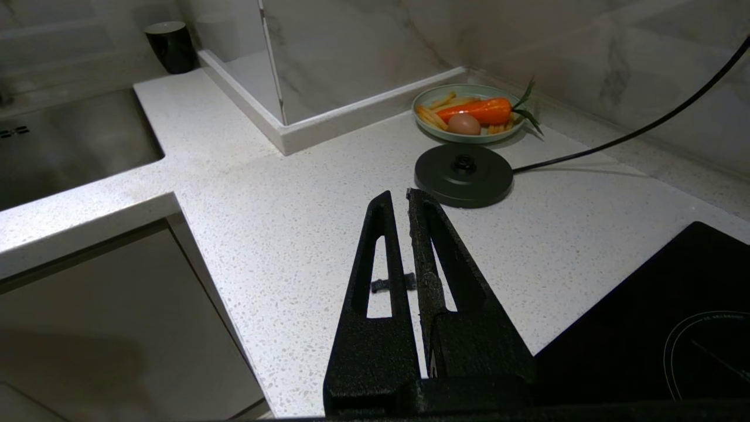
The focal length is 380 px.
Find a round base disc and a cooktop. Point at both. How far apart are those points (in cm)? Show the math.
Round base disc: pixel (462, 172), depth ≈ 54.8 cm
Cooktop: pixel (654, 346), depth ≈ 35.0 cm
Gap across the image ≈ 23.0 cm
Depth gap = 54.8 - 35.0 = 19.8 cm
Straight-line distance = sqrt(gap across the image^2 + depth gap^2) = sqrt(23.0^2 + 19.8^2) = 30.3 cm
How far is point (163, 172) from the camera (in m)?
0.608
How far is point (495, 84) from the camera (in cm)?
73.9
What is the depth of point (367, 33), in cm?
61.1
